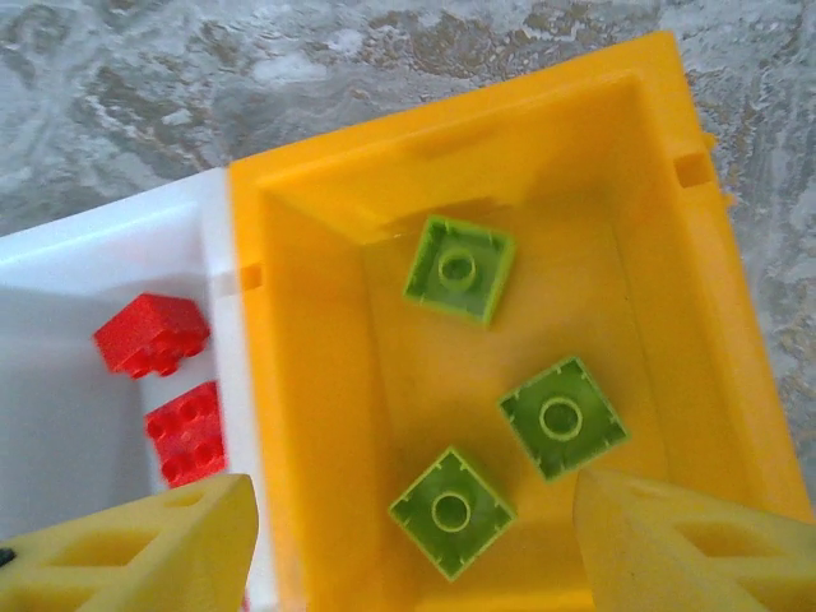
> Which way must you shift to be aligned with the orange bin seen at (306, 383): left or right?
Left
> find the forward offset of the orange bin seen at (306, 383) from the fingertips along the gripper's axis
~4.9 cm
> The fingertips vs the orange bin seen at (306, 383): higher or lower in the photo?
Lower
